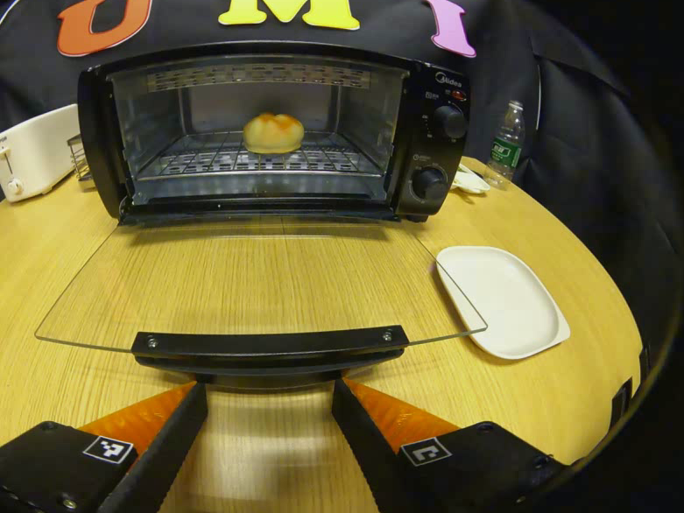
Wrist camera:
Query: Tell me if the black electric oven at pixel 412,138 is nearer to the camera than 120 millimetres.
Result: nope
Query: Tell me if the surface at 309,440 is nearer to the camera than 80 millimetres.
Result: nope
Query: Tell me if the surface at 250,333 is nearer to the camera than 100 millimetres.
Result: nope
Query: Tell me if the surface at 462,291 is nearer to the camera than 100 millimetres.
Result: nope
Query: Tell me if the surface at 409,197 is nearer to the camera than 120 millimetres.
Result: nope
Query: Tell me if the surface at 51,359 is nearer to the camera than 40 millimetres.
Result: nope
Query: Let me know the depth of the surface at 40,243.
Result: 169 millimetres
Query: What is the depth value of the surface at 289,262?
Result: 217 millimetres
